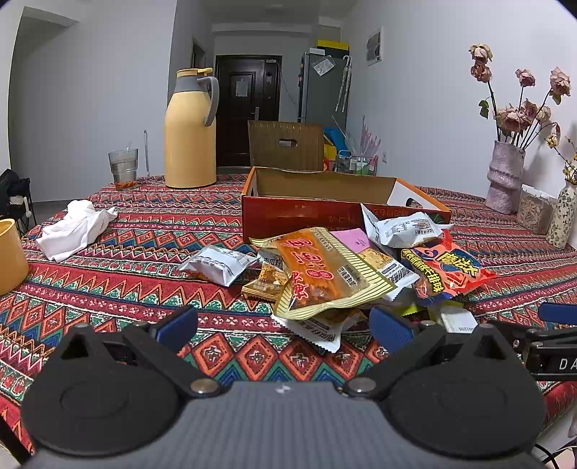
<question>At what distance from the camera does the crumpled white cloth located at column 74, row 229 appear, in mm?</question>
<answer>321 mm</answer>
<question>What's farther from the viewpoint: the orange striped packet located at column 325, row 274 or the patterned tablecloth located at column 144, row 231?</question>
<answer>the patterned tablecloth</answer>
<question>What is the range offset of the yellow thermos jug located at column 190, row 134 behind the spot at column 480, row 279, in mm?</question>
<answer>367 mm</answer>
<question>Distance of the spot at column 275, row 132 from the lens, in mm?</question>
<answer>1233 mm</answer>
